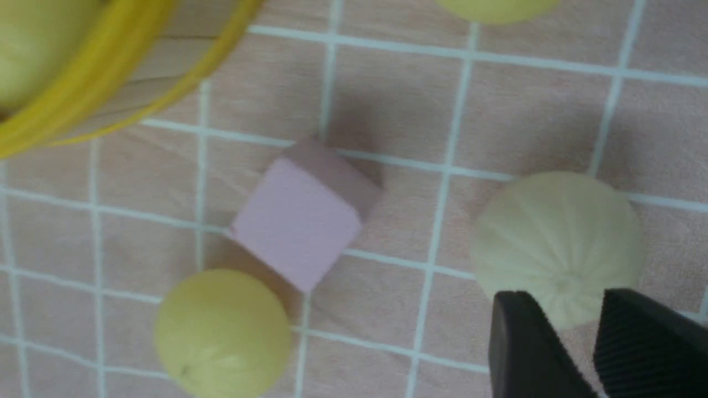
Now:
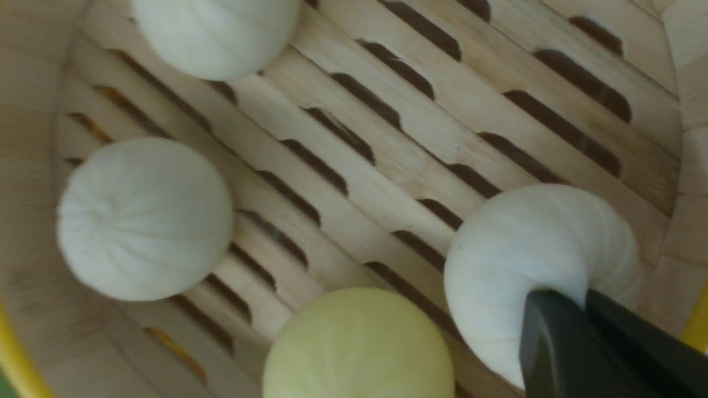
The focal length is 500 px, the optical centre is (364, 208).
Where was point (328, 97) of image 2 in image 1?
out of view
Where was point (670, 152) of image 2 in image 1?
out of view
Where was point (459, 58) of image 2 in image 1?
out of view
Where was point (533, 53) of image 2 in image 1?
out of view
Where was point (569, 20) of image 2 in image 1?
out of view
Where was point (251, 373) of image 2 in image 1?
out of view
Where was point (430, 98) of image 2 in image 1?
out of view
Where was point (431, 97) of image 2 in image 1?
out of view
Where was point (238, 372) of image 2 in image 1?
out of view
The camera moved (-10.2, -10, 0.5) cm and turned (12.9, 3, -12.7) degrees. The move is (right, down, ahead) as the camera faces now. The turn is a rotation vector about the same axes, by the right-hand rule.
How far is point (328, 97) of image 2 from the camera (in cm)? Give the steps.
Same point in image 1: out of view, so can't triangulate
Depth ≈ 16.6 cm
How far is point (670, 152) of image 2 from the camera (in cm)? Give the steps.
Same point in image 1: out of view, so can't triangulate
Depth ≈ 14.5 cm
